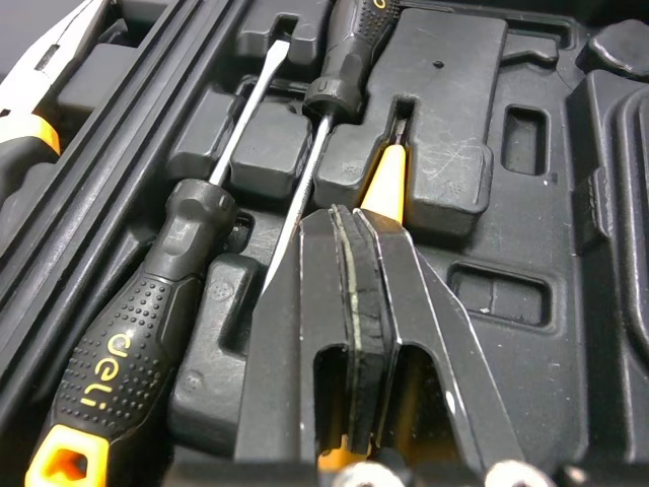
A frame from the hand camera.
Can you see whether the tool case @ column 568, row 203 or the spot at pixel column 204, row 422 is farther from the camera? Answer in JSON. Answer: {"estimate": "tool case @ column 568, row 203"}
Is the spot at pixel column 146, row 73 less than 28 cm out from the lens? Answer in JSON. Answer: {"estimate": true}
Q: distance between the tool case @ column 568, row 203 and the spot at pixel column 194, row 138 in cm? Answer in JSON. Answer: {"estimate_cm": 12.0}
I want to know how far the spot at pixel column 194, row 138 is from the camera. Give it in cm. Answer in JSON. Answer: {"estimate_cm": 12.8}
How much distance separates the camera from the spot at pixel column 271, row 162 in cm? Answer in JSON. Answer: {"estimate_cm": 12.2}
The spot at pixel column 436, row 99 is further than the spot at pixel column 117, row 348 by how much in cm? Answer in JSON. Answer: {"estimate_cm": 3.9}
